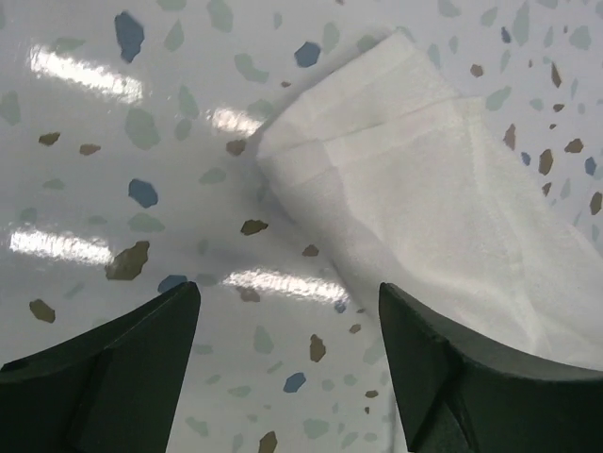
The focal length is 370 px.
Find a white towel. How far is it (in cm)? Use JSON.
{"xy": [386, 164], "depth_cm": 21.7}
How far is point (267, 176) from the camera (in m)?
0.200
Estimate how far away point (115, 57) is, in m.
0.170
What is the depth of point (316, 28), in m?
0.198
